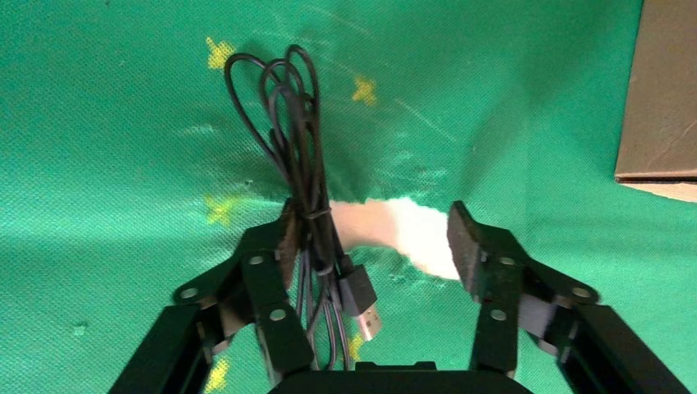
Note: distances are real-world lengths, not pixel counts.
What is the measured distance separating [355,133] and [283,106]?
0.036 m

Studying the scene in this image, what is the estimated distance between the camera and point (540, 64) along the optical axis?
192 mm

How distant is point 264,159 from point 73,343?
110 mm

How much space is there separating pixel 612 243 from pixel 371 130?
0.499ft

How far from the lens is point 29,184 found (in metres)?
0.141

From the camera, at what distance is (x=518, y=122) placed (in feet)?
0.631

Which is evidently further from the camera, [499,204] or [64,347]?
[499,204]

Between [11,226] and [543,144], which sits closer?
[11,226]

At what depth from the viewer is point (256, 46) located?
0.160 m

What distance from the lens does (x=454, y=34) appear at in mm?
180

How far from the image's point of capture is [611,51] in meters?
0.203

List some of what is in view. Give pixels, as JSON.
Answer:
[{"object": "usb cable", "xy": [300, 172]}]

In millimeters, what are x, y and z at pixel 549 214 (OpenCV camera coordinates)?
(111, 8, 200)

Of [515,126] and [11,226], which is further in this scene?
[515,126]

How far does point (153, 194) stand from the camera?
152mm

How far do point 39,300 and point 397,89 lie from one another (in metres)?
0.181

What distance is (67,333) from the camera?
14.7 cm

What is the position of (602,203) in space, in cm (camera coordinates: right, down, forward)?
(14.4, 0.1, 20.3)
